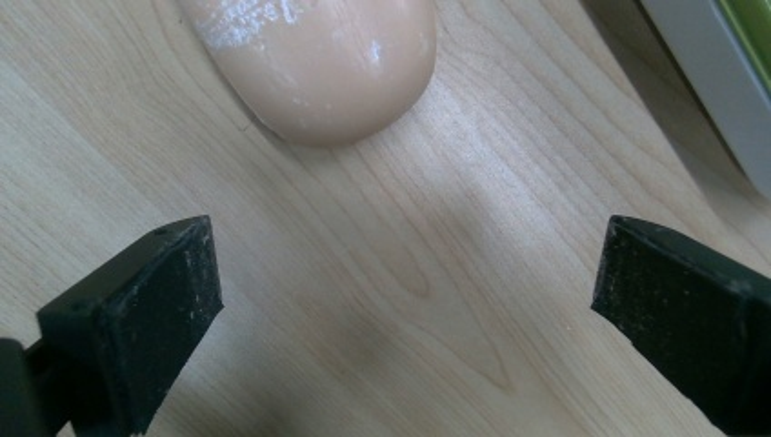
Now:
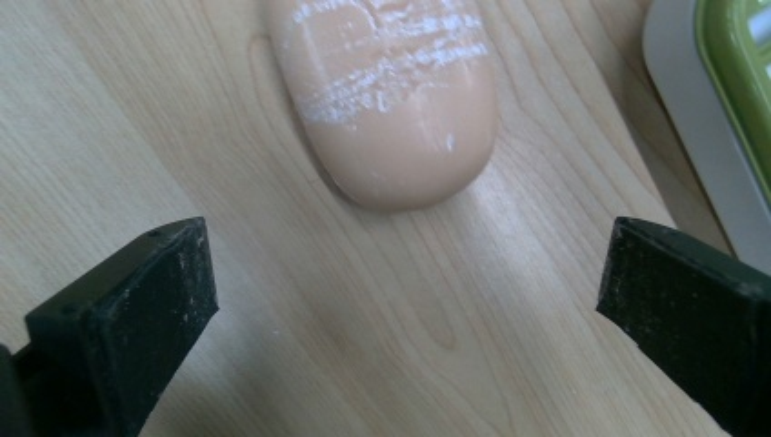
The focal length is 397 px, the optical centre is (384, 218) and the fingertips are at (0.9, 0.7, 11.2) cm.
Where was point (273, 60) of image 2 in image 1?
out of view
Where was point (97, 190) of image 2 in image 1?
[6, 166]
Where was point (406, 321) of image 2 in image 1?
[372, 271]
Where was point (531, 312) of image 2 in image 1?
[509, 245]
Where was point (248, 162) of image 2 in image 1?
[169, 116]
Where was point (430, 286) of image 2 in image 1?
[392, 230]
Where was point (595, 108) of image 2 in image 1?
[553, 5]
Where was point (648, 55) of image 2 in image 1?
out of view
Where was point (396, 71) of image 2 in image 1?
out of view
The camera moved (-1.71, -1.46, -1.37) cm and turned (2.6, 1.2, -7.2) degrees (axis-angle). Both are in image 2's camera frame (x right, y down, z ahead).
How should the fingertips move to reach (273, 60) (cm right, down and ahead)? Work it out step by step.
Match in image 1: out of view, so can't triangulate
Depth by eye: about 12.7 cm
Right of the camera = (x - centre x) * depth / focal length = (273 - 384) * 12.7 / 397 = -3.6 cm
Down from the camera = (y - centre y) * depth / focal length = (60 - 218) * 12.7 / 397 = -5.1 cm
From the fingertips = (right, down, depth) - fingertips = (-3.6, -5.1, 12.7) - (0.9, 0.7, 11.2) = (-4.5, -5.8, 1.5) cm
Would closing now pinch that exact spot? no
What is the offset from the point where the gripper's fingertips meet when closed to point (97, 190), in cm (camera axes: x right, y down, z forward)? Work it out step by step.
Match in image 1: (6, 166)
Lens distortion: small
With the camera's turn undone = (6, 166) rotated by (-2.6, -1.2, 7.2) degrees = (1, 135)
Disparity in x = 1 - 97 = -96 px
Pixels from centre = 1 - 384 = -383 px
Depth = (focal length * move right - pixels from centre * move ahead) / disparity = (397 * (-1.71) - (-383) * (-1.37)) / (-96) = (-678.87 - 524.71) / (-96) = -1203.58 / (-96) = 12.5 cm
Right of the camera: about -9.2 cm
Down from the camera: about -0.9 cm
From the fingertips = (right, down, depth) - fingertips = (-9.2, -0.9, 12.5) - (0.9, 0.7, 11.2) = (-10.1, -1.6, 1.3) cm
Would closing now pinch that exact spot? no
